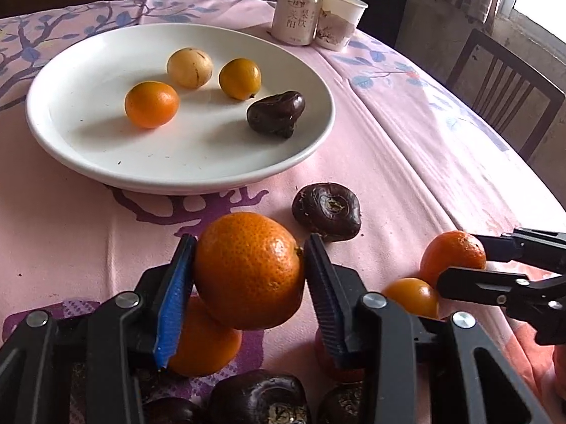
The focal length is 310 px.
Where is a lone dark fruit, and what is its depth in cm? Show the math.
Position in the image: (326, 210)
Endpoints: (322, 182), (330, 243)
Apparent span = √((330 - 322)² + (243 - 182)²) = 62 px
True span ≈ 3.9 cm
Depth = focal length · true span / apparent span = 310 · 3.9 / 62 = 19.5 cm
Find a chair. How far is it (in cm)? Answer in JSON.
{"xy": [504, 92], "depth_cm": 63.5}
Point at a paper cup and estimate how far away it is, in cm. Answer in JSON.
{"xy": [341, 19], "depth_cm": 39.8}
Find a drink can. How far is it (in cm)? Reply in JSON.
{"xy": [296, 12], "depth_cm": 39.0}
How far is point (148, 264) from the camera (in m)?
0.15
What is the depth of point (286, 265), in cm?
9.9
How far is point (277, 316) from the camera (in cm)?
9.6
